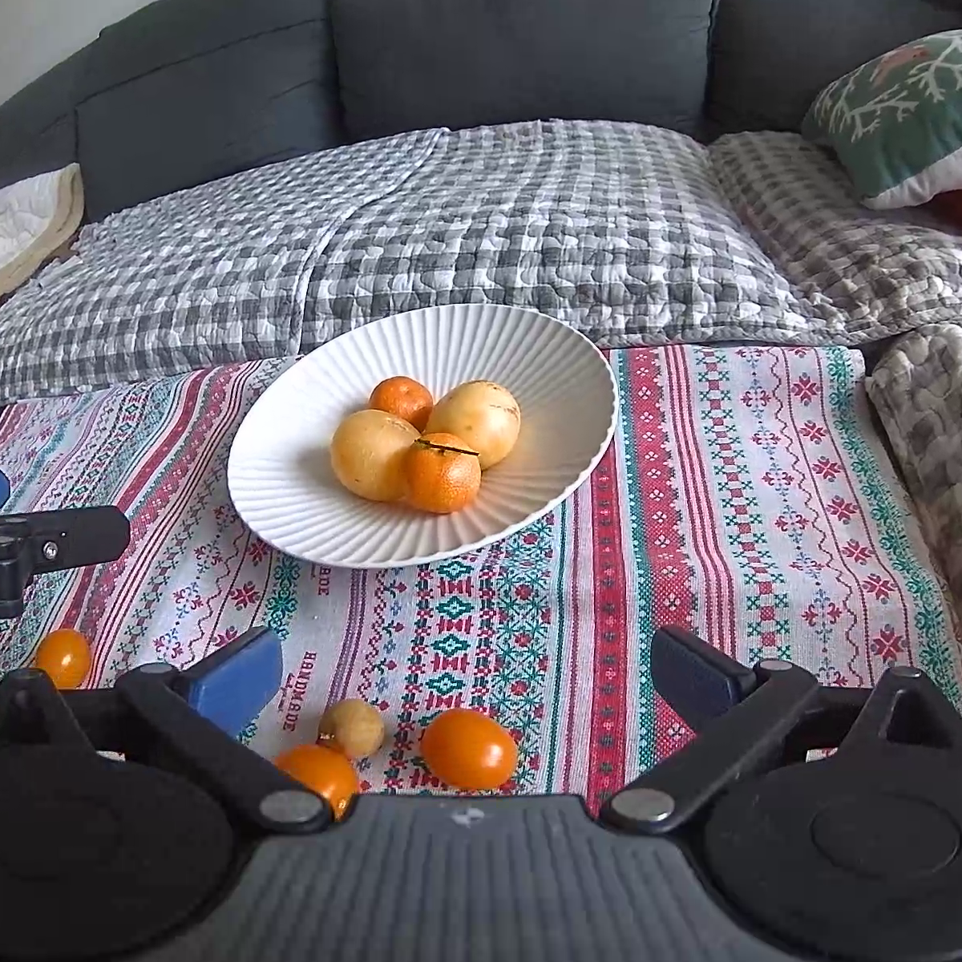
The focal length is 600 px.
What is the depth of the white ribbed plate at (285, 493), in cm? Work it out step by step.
Actual size ≈ 20.4 cm
Opposite edges: (229, 489), (613, 382)
Apparent size = √((613 - 229)² + (489 - 382)²) = 399 px
Depth = focal length · actual size / apparent size = 600 · 20.4 / 399 = 30.7 cm
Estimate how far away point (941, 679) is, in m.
0.179
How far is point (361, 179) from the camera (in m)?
0.607
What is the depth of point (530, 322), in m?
0.348
